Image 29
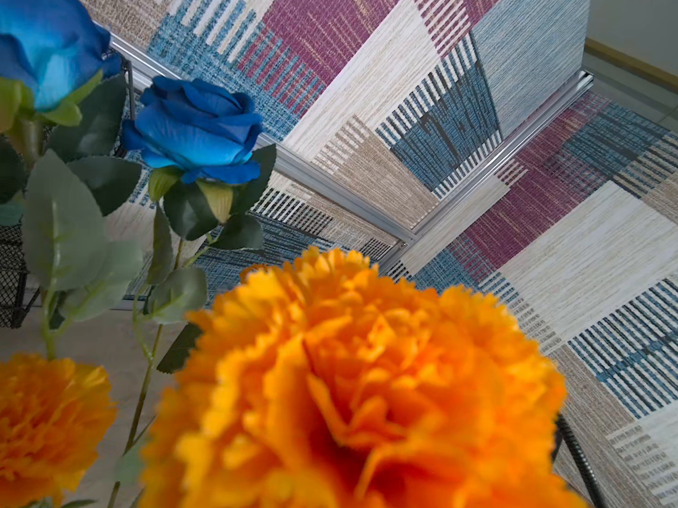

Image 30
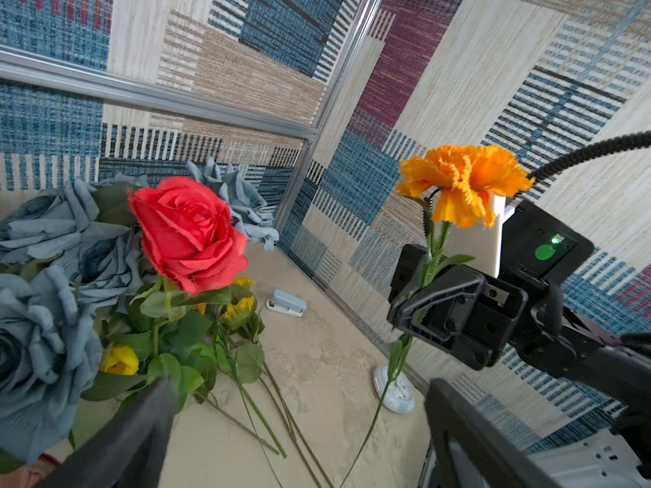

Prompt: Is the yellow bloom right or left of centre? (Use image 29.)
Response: left

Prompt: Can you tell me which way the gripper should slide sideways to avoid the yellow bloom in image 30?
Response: left

